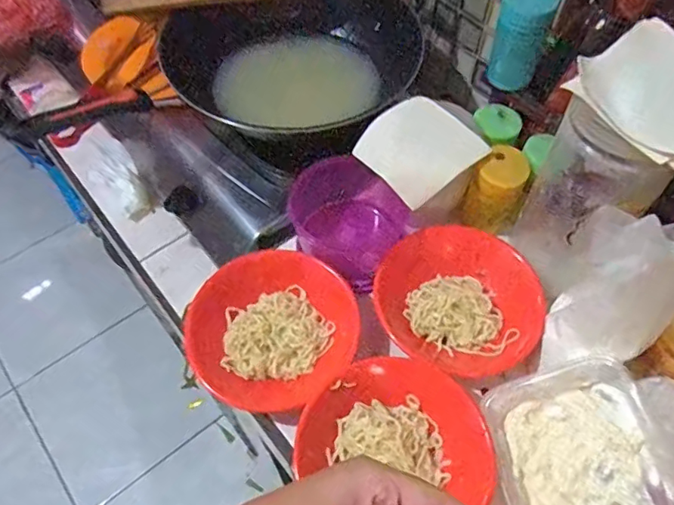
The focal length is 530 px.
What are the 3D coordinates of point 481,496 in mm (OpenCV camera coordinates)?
(106, 178, 390)

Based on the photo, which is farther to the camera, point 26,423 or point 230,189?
point 26,423

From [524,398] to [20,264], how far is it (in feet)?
5.288

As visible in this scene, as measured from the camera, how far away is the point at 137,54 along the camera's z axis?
0.763 metres

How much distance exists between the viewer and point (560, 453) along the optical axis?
0.423 m

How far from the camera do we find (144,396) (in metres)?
1.409

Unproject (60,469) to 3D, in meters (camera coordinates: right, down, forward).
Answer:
(-0.686, 0.537, 1.323)

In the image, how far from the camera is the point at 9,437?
4.438 ft

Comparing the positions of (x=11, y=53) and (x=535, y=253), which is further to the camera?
(x=11, y=53)

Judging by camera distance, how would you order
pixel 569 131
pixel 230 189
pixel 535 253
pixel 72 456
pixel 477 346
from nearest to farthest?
1. pixel 569 131
2. pixel 477 346
3. pixel 535 253
4. pixel 230 189
5. pixel 72 456

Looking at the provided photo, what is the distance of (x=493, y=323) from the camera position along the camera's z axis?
0.486m

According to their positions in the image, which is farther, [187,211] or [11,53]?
[11,53]

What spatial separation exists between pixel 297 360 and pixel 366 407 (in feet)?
0.250

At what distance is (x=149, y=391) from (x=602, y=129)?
132.4 centimetres

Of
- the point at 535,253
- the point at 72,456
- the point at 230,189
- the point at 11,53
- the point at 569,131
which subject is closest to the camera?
the point at 569,131

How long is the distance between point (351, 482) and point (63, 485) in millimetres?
1325

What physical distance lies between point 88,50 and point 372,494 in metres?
0.783

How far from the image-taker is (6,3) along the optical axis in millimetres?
924

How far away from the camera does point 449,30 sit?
0.835m

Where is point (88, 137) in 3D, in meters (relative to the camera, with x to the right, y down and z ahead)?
(-0.369, -0.170, 0.793)

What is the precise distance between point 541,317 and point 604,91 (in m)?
0.199

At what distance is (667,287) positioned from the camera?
1.278 ft

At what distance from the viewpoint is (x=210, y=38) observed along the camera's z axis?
793 millimetres
